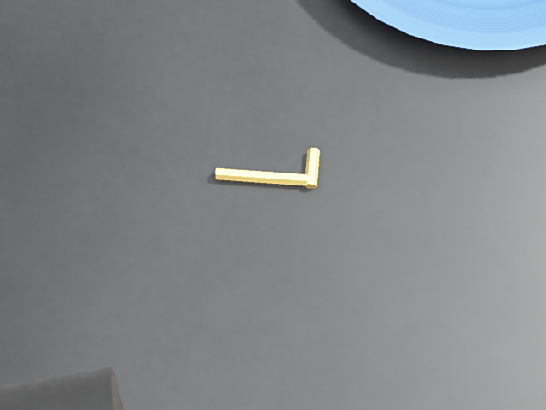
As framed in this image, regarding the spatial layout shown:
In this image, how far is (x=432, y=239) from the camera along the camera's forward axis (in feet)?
2.68

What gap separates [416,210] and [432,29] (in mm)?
98

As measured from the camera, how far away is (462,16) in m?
0.86

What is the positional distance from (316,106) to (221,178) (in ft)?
0.22

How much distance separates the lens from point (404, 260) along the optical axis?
813mm

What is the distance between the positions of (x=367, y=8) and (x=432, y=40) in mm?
39

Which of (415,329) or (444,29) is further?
(444,29)

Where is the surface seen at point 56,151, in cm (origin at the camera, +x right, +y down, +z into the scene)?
(-11.2, -2.8, 84.0)

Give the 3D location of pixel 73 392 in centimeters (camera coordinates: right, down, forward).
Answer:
(-5.3, 5.0, 43.4)

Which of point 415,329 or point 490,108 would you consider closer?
point 415,329

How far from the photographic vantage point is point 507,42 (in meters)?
0.84

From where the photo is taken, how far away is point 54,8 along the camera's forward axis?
87.6 centimetres

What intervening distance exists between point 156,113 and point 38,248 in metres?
0.10

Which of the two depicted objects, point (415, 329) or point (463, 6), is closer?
point (415, 329)

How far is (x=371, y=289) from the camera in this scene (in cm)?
80.7

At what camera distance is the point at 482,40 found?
845 millimetres

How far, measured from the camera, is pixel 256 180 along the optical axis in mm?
828
